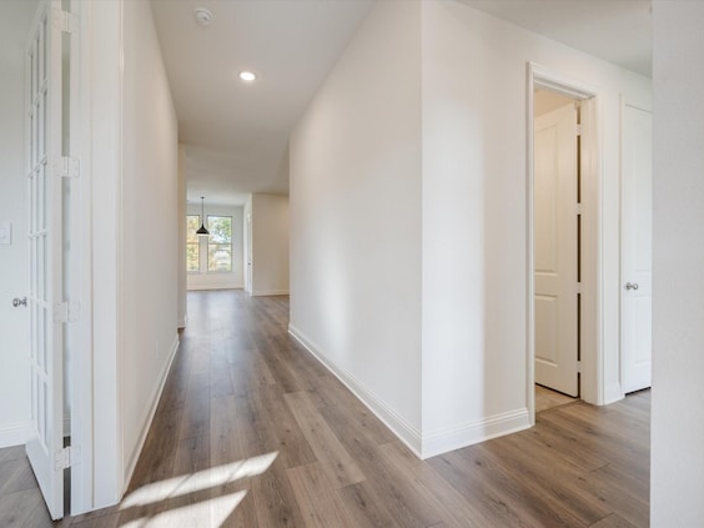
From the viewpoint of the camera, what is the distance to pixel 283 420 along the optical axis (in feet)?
7.26

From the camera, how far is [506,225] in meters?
2.11

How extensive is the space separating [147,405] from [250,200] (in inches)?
311

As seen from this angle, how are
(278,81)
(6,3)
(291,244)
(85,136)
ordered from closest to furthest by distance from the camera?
(85,136) → (6,3) → (278,81) → (291,244)

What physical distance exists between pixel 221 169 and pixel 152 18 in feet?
14.3

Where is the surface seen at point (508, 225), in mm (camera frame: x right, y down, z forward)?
(996, -248, 2117)

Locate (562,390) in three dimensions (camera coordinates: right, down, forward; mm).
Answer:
(1715, 1034, 2733)

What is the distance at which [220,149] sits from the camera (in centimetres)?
528

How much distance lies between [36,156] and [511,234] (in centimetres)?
269

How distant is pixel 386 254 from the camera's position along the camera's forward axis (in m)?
2.20

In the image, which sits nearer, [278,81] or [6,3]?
[6,3]

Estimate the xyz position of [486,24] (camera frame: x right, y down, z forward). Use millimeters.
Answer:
(822, -1483, 2035)

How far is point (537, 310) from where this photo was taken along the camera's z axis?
2924 mm

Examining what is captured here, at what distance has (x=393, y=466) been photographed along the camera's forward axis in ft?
5.74

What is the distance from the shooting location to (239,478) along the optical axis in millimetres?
1610

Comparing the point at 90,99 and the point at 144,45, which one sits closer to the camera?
the point at 90,99

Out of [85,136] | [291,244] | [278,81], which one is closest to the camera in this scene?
[85,136]

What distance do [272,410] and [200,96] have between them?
335 centimetres

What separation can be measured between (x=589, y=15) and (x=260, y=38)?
7.57 ft

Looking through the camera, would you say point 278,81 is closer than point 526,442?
No

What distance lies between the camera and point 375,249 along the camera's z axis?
234 cm

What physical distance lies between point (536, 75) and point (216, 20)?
2.32m

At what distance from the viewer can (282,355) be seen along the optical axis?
144 inches
